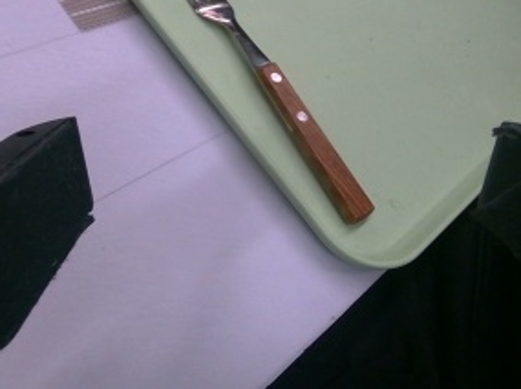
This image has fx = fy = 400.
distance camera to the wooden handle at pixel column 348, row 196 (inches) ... 7.9
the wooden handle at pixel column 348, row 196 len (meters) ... 0.098
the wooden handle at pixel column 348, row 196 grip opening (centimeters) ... 1.6
